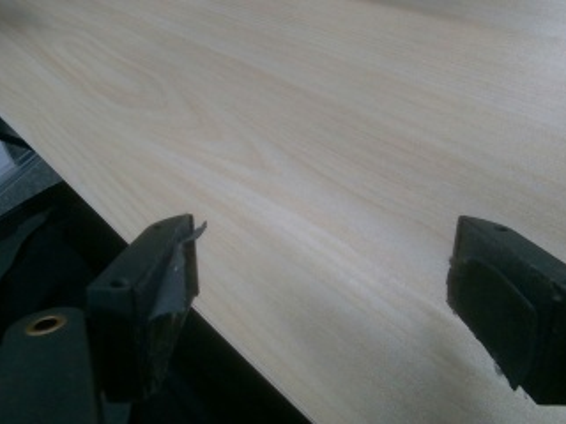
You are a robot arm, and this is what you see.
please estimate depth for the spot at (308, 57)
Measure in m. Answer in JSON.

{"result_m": 0.206}

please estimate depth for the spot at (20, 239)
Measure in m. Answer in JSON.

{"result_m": 0.343}

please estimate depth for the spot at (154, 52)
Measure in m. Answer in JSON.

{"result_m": 0.241}

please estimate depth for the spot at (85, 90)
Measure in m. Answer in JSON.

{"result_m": 0.235}

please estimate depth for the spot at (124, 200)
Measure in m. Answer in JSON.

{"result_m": 0.181}

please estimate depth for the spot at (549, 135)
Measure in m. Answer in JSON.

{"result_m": 0.149}

